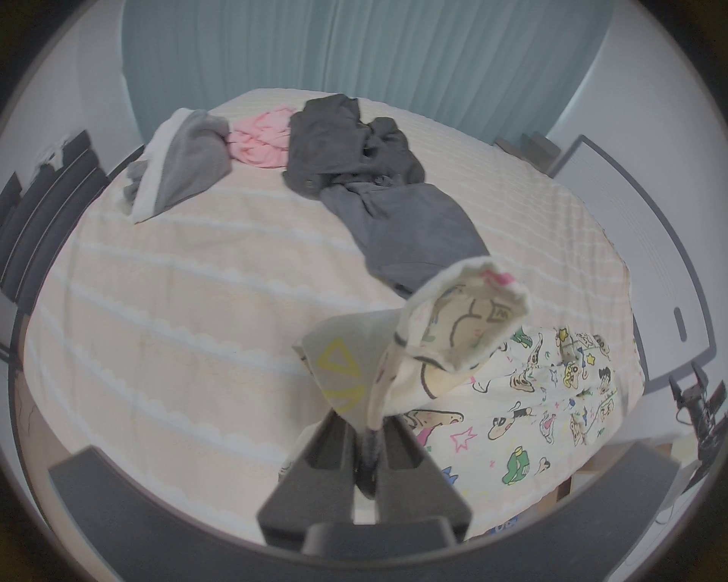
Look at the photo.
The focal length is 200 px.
farther of the surface at x=368, y=255 and the surface at x=293, y=213: surface at x=293, y=213
depth at the surface at x=379, y=207 (inches): 9.1
farther from lens, the surface at x=208, y=323 or the surface at x=235, y=143: surface at x=235, y=143
